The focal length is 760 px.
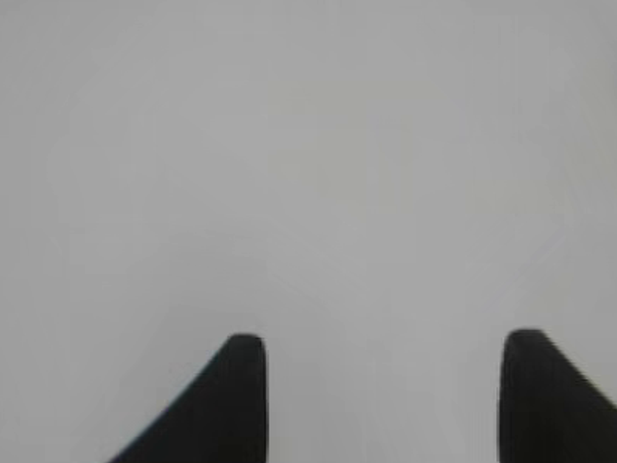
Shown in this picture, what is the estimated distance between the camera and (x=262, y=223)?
0.491 m

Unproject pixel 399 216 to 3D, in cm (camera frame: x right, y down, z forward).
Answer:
(5.8, -1.0, 48.4)

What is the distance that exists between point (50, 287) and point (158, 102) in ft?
0.569

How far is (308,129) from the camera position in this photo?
54.7 centimetres

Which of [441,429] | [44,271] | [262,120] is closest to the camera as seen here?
[441,429]

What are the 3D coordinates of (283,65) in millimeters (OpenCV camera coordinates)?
(-20, -132, 600)

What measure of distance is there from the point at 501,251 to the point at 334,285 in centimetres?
10.3

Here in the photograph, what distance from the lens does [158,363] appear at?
1.417 ft

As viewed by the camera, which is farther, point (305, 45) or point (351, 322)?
point (305, 45)

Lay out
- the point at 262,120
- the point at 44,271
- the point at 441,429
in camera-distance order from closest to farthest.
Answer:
the point at 441,429 < the point at 44,271 < the point at 262,120

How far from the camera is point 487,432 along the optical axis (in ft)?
1.264

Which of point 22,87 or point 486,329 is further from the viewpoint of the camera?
point 22,87

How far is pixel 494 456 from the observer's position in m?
0.377

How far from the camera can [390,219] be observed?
19.03 inches

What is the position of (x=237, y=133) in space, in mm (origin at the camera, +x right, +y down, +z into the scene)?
(-51, -71, 551)

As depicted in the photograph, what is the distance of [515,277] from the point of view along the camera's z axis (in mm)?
443

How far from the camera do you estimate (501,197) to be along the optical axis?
48.6cm

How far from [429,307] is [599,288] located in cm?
9.9

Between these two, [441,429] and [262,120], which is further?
[262,120]

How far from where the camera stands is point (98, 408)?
16.47 inches

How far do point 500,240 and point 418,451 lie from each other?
144 millimetres

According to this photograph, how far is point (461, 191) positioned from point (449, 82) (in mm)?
115

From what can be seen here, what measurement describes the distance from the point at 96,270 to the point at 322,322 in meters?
0.146
